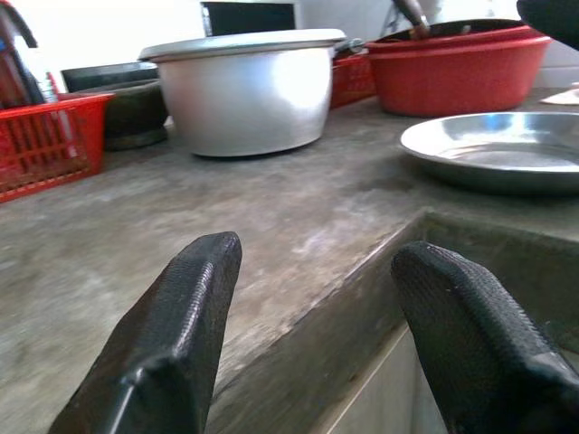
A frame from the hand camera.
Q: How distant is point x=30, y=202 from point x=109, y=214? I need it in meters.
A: ~0.113 m.
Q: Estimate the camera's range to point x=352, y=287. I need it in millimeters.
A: ~199 mm.
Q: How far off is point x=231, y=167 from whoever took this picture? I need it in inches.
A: ~15.7 in.
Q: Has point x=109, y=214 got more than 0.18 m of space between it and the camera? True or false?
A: True.
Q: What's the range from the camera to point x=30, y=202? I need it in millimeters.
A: ~357 mm.
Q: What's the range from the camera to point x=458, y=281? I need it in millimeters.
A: ~73 mm.
